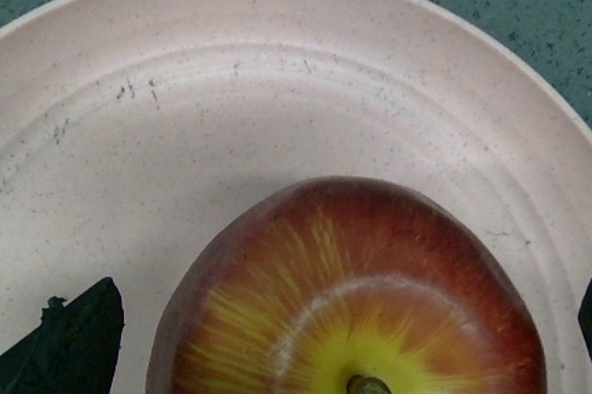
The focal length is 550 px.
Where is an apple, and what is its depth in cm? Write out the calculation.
Position in the image: (347, 365)
Edge pixels: (153, 348), (541, 348)
Apparent size = 541 - 153 = 388 px
Real size ≈ 6.8 cm
Depth = focal length * real size / apparent size = 550 * 6.8 / 388 = 9.6 cm
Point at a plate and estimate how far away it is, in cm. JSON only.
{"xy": [84, 148], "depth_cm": 16.3}
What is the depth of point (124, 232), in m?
0.160
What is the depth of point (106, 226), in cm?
16.0
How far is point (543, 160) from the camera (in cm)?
16.2
